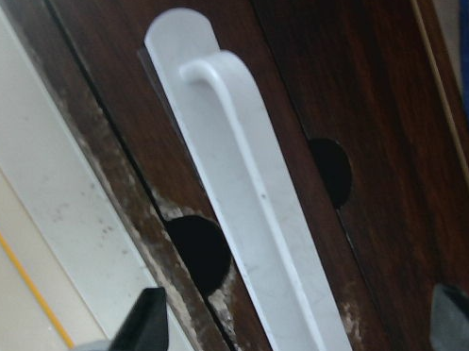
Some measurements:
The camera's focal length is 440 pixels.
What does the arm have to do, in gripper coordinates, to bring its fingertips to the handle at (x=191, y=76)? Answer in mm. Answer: 41 millimetres to the left, then 75 millimetres up, then 23 millimetres forward.
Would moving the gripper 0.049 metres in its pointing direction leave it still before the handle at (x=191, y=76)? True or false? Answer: False.
